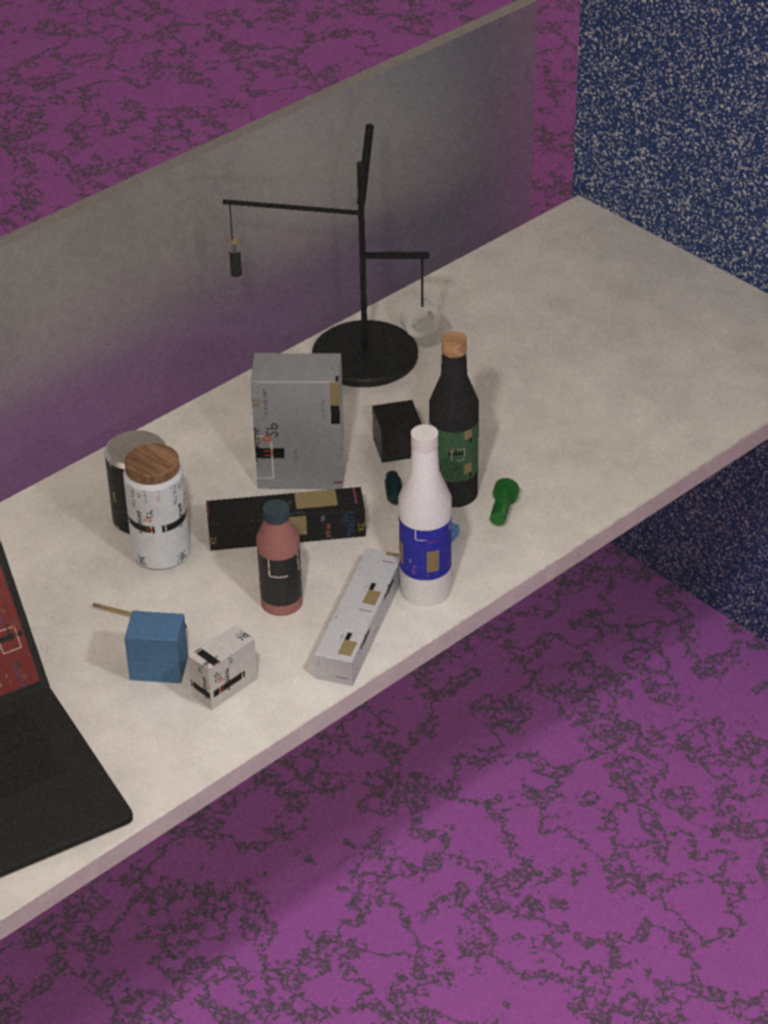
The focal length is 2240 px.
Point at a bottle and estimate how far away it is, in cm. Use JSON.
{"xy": [279, 561], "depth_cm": 253.4}
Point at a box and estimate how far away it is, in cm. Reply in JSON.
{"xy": [306, 515], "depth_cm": 266.2}
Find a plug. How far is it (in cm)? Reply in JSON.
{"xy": [393, 486], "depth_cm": 273.4}
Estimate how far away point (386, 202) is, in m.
3.173
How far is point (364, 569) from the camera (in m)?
2.591
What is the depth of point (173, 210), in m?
2.889
